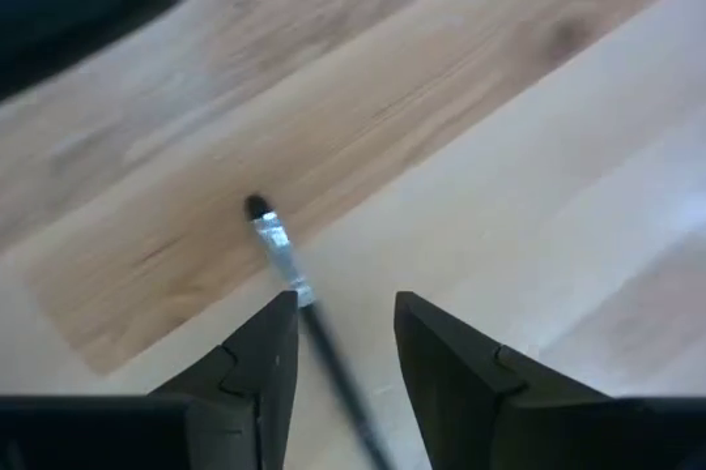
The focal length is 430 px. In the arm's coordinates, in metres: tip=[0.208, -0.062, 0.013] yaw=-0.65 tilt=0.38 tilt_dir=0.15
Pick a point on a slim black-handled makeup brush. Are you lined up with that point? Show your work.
Slim black-handled makeup brush: pixel (289, 266)
Where the gripper would land: (320, 292)
Offset right in the image ≈ -0.009 m
Offset up in the image ≈ 0.009 m
Image right, in the arm's axes = (cos(yaw), sin(yaw)) = (cos(-0.65), sin(-0.65)) = (0.796, -0.605)
Image up, in the arm's axes = (-sin(yaw), cos(yaw)) = (0.605, 0.796)
Move = offset right * image right + offset up * image up = -0.009 * (0.796, -0.605) + 0.009 * (0.605, 0.796) = (-0.002, 0.013) m
Goal = tip + move = (0.208, -0.062) + (-0.002, 0.013) = (0.206, -0.049) m
Distance to move = sqrt((-0.002)^2 + 0.013^2) = 0.013 m
Lined up (within 0.02 m)? 0.013 < 0.02, so yes
